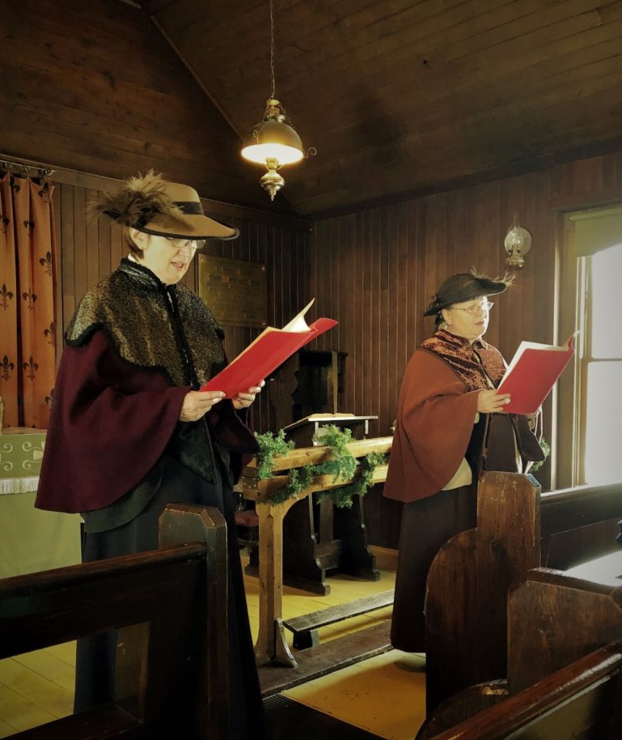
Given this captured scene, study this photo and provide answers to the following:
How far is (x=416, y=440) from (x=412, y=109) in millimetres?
2419

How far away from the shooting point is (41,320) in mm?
4259

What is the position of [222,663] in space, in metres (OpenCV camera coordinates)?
(-0.16, 0.54, 1.34)

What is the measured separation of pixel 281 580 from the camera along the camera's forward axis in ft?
10.7

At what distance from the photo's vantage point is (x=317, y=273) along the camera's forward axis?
582 cm

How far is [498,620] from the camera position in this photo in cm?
217

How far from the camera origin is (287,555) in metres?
4.58

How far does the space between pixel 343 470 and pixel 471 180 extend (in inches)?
89.1

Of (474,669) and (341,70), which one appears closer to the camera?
(474,669)

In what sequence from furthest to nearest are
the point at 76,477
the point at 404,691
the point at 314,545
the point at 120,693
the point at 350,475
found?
the point at 314,545 > the point at 350,475 > the point at 404,691 > the point at 76,477 > the point at 120,693

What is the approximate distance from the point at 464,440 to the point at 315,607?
1605 mm

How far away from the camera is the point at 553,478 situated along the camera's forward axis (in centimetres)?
445

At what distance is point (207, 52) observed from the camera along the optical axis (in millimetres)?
4840

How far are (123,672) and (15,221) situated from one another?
3441 mm

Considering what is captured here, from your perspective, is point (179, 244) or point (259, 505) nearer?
point (179, 244)

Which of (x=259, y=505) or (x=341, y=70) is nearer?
(x=259, y=505)

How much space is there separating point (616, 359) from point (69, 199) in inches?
135

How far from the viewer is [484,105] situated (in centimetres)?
429

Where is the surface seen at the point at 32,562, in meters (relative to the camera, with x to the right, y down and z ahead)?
(-1.48, 1.03, 3.88)

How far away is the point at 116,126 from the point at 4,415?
6.31 ft

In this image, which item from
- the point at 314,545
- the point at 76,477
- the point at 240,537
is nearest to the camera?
the point at 76,477

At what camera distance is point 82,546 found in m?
4.22

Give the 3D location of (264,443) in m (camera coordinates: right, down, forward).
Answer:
(-0.21, 0.34, 3.37)
